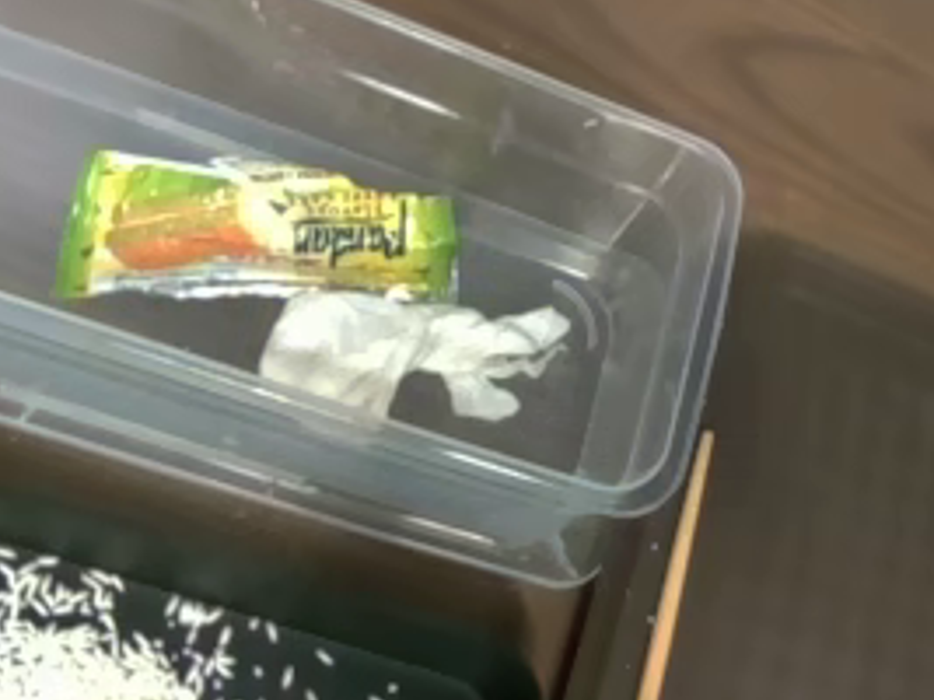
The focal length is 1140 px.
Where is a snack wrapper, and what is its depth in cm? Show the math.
Location: (239, 225)
Opposite edges: (68, 223), (457, 227)
Apparent span = sqrt((457 - 68)^2 + (227 - 223)^2) = 389 px
Actual span ≈ 13.4 cm
Depth = focal length * actual span / apparent span = 1140 * 13.4 / 389 = 39.3 cm
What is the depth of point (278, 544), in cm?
38.8
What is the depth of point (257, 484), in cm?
39.1
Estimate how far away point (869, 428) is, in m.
0.475
